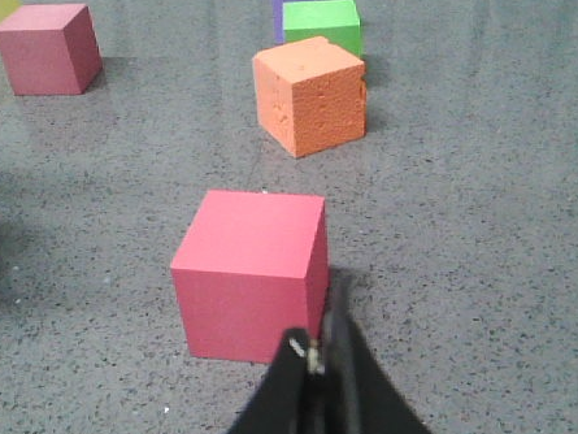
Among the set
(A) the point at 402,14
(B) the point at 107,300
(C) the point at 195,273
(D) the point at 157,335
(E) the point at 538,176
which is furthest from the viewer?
(A) the point at 402,14

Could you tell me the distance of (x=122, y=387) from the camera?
12.23 inches

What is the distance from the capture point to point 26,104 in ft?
1.825

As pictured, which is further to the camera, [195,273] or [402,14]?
[402,14]

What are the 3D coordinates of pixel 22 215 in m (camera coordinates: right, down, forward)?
(-0.174, -0.001, 0.428)

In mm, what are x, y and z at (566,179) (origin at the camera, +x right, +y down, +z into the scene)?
(184, -25, 420)

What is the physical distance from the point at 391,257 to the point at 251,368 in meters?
0.108

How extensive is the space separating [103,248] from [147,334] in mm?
81

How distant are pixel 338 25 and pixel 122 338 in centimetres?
30.0

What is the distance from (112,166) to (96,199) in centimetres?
3.9

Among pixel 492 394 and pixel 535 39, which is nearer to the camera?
pixel 492 394

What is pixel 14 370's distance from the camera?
32.4 cm

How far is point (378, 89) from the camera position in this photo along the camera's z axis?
1.777 ft

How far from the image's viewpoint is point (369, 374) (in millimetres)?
93

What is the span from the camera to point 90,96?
56.0 cm

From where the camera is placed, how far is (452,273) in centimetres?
35.6

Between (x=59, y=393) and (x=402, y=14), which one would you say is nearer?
(x=59, y=393)

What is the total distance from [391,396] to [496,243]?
306 mm

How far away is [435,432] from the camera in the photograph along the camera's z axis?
28.0 centimetres

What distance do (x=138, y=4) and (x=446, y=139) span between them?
0.441 m

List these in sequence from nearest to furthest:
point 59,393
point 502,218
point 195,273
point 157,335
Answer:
point 195,273, point 59,393, point 157,335, point 502,218

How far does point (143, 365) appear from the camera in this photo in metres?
0.321

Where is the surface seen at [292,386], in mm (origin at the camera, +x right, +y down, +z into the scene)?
(1, 24, 91)
